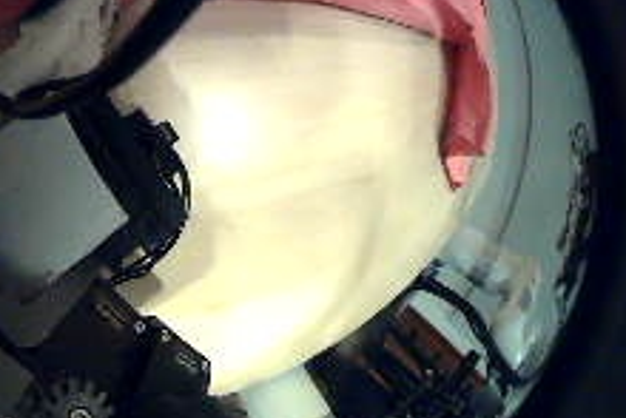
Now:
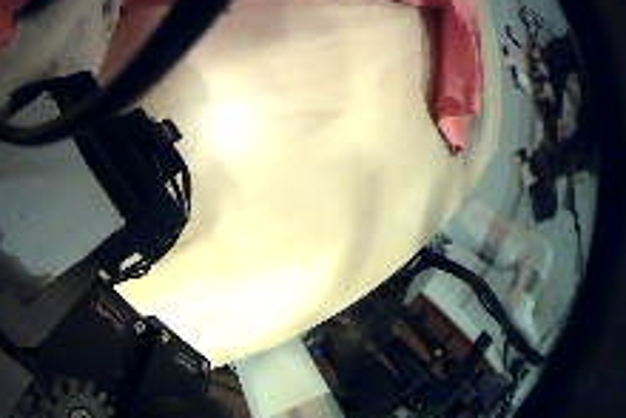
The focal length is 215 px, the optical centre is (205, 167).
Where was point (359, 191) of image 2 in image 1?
[364, 220]
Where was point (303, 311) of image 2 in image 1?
[303, 328]
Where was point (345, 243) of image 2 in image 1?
[347, 266]
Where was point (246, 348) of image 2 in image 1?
[249, 370]
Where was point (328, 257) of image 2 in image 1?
[331, 280]
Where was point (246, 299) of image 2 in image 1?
[253, 324]
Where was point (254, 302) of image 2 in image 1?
[260, 326]
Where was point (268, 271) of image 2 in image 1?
[276, 298]
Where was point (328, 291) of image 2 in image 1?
[328, 309]
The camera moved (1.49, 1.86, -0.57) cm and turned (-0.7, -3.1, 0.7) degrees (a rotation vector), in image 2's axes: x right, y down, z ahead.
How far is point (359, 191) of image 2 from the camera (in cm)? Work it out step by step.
In image 1: (364, 220)
Lens distortion: too large to triangulate
Depth ≈ 13.4 cm
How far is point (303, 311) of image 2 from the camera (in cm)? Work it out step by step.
In image 1: (303, 328)
Lens distortion: too large to triangulate
Depth ≈ 17.2 cm
